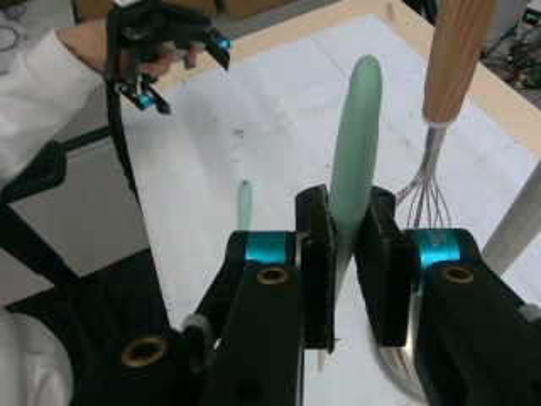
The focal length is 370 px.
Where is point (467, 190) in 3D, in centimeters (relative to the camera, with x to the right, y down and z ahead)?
(25.1, -1.6, 44.7)

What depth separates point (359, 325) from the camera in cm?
38.6

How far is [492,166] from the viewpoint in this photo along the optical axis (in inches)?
18.00

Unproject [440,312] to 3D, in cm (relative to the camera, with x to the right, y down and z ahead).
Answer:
(3.0, 1.9, 6.1)

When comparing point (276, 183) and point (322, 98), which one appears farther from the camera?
point (322, 98)

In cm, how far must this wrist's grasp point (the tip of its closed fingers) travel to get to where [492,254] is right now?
15.5

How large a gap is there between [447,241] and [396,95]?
0.535m

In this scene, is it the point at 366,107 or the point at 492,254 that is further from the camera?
the point at 492,254

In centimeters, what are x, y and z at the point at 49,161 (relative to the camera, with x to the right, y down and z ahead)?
(-33.0, -6.3, 58.4)

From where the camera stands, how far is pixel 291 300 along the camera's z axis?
6.3cm

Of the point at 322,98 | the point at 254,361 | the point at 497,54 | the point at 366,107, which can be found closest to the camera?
the point at 254,361

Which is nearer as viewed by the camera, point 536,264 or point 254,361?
point 254,361

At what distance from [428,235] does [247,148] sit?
1.604ft

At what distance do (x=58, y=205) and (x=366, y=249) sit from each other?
5.185 ft

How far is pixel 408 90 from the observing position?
0.561 meters

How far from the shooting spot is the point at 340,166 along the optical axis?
8.7cm

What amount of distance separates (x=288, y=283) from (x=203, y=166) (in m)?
0.502

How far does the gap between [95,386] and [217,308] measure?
0.027 m

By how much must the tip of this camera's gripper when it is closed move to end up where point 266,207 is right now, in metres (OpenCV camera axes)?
(-0.024, -0.001, 0.381)

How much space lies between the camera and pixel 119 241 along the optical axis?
4.280ft

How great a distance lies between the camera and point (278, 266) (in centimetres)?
7.2

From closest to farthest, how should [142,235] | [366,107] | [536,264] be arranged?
[366,107] < [536,264] < [142,235]

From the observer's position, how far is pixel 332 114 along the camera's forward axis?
0.564 meters

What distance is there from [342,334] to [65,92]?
45.8 cm

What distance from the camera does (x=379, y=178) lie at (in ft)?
1.584

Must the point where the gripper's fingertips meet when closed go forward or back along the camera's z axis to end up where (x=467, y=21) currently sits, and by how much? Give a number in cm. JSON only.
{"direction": "forward", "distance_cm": 2.6}

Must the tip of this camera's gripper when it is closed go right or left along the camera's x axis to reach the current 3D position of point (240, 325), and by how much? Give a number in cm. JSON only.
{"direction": "left", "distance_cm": 2.4}
